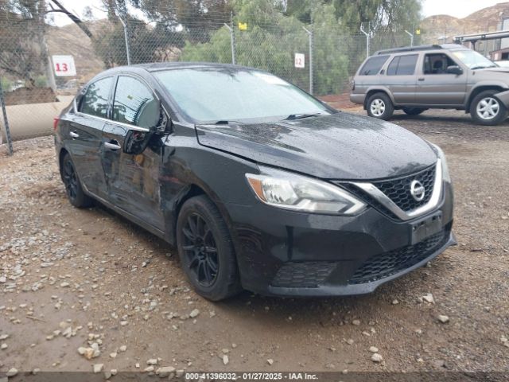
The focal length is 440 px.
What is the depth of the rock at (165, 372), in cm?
248.0
